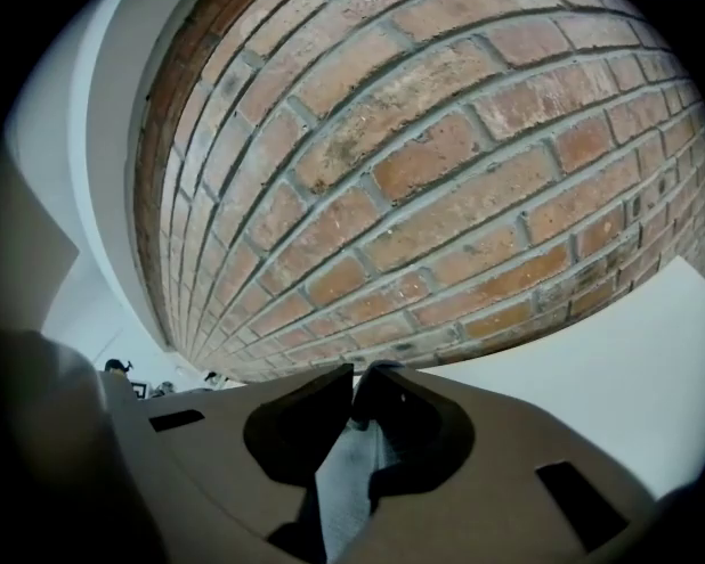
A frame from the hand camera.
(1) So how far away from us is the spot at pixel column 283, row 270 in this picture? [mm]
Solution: 254 millimeters
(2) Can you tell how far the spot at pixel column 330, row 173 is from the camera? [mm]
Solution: 161 millimeters
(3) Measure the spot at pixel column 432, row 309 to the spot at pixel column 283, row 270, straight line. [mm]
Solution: 226 millimeters
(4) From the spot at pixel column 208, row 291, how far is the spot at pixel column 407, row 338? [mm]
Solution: 471 millimeters
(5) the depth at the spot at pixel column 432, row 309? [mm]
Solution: 223 millimeters
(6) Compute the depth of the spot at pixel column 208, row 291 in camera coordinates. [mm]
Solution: 367 millimeters
